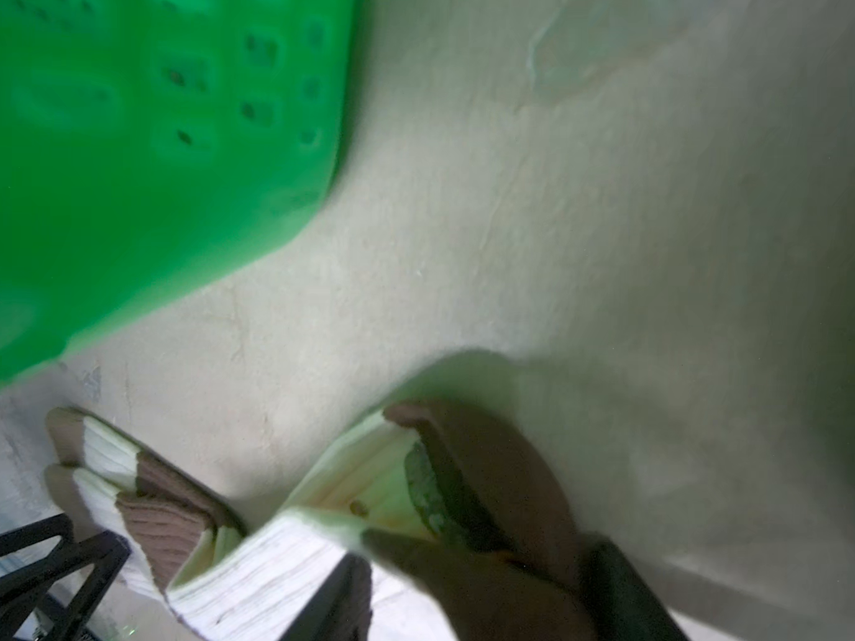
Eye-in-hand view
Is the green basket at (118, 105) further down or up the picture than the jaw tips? Up.
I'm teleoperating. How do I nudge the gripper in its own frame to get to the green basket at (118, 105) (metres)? Left: 0.045 m, up: 0.089 m and back: 0.006 m.
